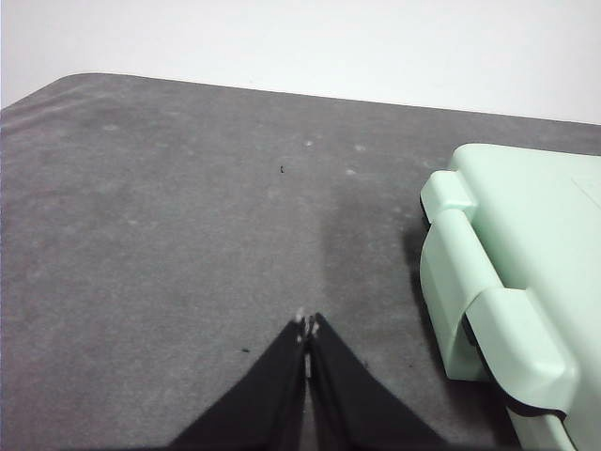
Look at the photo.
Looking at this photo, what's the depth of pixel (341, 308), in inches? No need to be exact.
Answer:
That's 12in.
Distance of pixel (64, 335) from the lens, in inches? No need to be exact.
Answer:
Close to 10in.
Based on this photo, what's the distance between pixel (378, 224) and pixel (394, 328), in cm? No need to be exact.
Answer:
Around 13cm, point to point.
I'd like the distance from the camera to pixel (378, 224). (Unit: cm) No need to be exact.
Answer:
39cm, roughly.
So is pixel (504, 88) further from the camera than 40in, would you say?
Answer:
nope
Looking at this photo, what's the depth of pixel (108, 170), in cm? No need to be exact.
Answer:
It's roughly 42cm from the lens.
